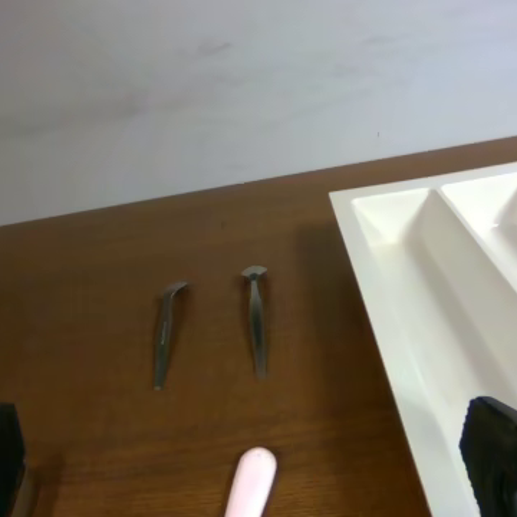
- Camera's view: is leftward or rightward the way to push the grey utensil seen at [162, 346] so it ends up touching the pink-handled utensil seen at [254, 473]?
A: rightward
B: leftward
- A
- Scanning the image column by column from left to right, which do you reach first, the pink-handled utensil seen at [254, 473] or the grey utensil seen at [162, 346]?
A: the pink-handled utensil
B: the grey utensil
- B
